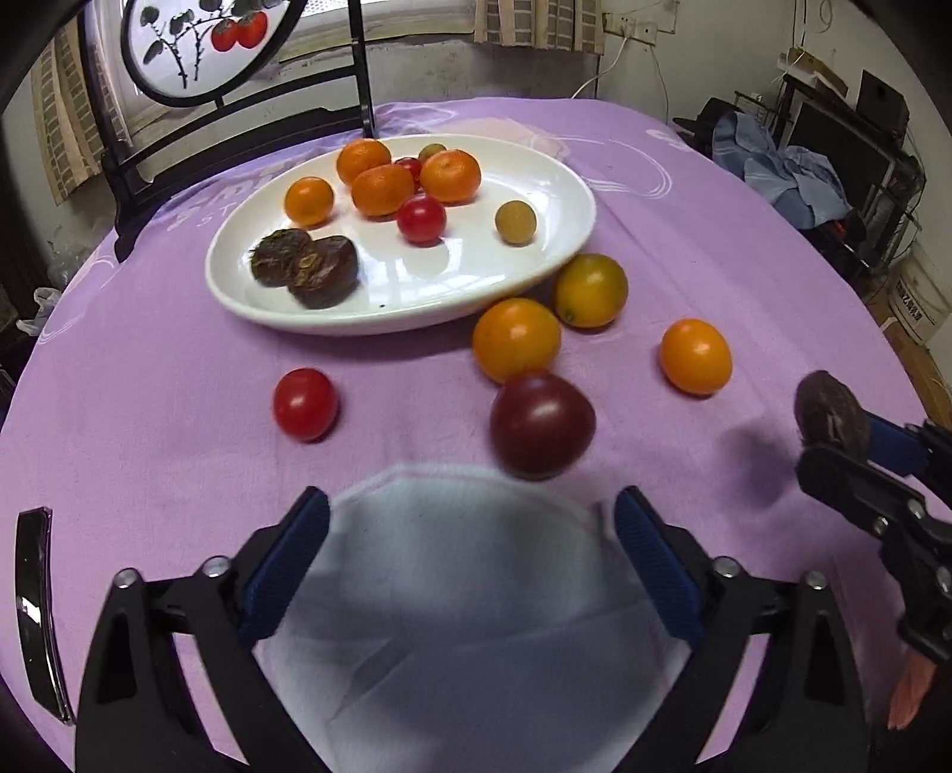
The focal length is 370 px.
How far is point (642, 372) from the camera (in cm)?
16.6
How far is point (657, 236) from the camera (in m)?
0.225
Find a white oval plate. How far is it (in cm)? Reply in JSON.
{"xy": [535, 178], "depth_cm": 24.6}
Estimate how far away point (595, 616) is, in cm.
10.7
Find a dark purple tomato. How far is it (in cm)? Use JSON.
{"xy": [541, 426], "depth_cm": 11.8}
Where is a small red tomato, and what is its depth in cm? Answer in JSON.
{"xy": [305, 403], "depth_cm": 13.3}
